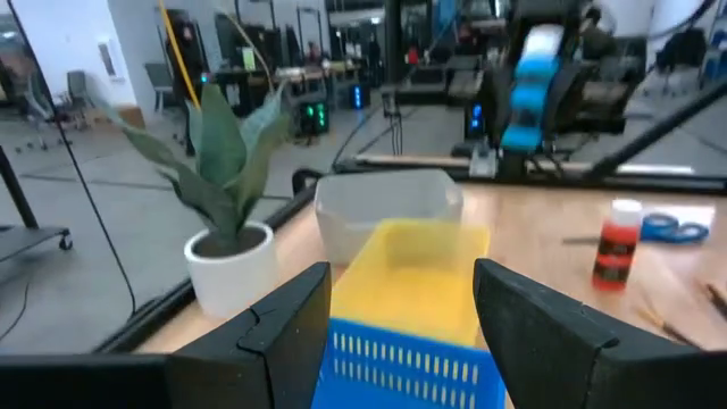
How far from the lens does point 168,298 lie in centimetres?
40.3

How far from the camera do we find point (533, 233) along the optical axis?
0.534 m

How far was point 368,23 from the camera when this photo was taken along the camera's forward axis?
4904 mm

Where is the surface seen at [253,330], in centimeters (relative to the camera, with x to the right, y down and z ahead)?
(-2.0, 2.1, 6.5)

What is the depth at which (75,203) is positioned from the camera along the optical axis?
3.312 metres

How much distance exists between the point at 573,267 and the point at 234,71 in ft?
15.689

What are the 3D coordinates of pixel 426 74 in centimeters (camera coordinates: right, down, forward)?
(19.9, -44.7, 122.0)

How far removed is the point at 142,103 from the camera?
17.952 ft

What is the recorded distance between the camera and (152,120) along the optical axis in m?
5.649

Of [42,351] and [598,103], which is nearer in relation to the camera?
[598,103]

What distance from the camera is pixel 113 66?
522.9cm

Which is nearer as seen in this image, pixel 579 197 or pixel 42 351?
pixel 579 197

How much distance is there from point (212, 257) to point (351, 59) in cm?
516.7

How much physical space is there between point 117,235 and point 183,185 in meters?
2.827

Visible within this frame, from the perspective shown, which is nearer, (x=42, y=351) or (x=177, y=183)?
(x=177, y=183)

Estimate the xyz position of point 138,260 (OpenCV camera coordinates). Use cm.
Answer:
(-143.1, 32.4, 228.5)

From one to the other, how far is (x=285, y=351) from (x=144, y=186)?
13.676ft

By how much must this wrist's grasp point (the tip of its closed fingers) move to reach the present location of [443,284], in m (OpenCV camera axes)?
(0.079, 0.069, 0.318)

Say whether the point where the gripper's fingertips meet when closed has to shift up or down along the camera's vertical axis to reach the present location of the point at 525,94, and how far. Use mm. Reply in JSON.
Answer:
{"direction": "up", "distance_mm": 119}

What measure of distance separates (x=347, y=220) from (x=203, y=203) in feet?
0.889

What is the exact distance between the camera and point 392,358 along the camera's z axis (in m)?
0.281

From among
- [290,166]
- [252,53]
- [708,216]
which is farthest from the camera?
[252,53]

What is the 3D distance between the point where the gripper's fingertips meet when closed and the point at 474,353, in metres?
0.177

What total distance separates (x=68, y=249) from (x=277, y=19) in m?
3.480

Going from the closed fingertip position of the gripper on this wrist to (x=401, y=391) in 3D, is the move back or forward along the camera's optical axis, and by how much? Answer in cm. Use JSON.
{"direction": "forward", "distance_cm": 17.8}

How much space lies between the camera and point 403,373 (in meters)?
0.280

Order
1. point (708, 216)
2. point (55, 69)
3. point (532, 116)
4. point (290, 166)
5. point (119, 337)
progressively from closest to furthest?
point (532, 116), point (119, 337), point (708, 216), point (290, 166), point (55, 69)
